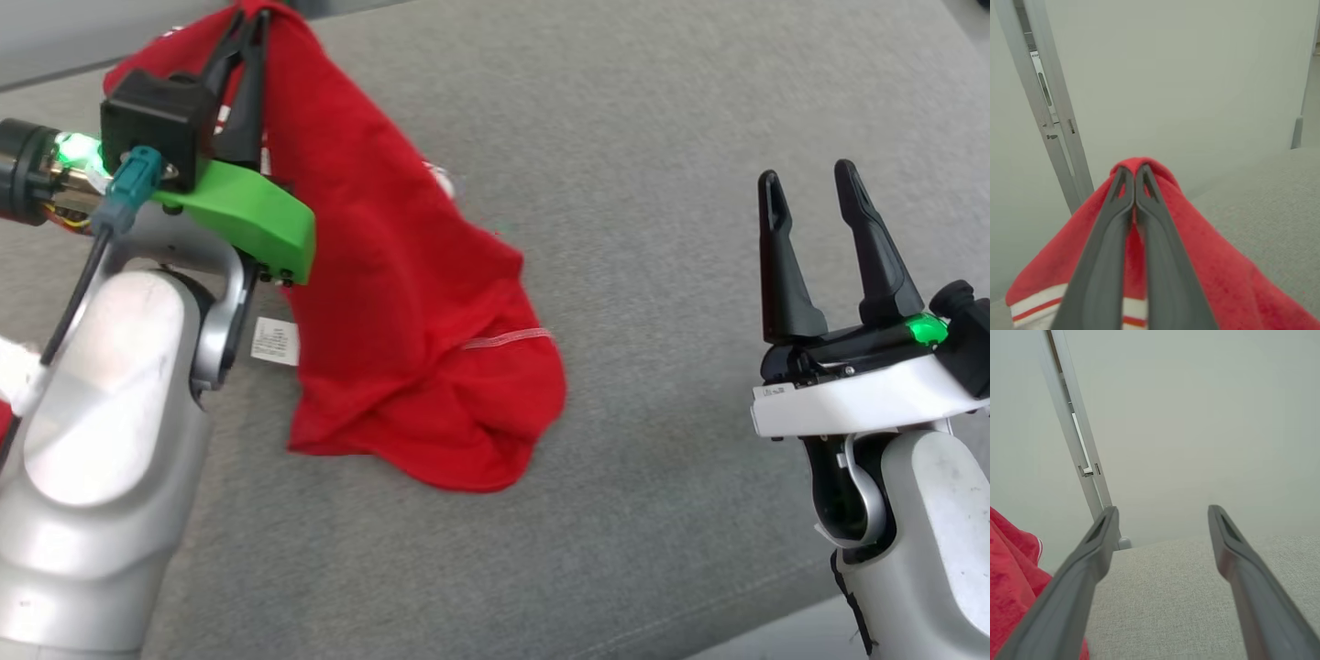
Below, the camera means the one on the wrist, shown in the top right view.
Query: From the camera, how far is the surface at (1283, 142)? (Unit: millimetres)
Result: 1047 millimetres
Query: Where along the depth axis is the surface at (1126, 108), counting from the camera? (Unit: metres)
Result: 0.562 metres
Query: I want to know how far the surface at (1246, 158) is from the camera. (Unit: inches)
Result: 36.8 inches
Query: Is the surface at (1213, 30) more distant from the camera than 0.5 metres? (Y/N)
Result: Y
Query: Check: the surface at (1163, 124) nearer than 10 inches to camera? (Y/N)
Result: N
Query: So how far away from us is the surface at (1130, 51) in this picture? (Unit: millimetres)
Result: 514 millimetres
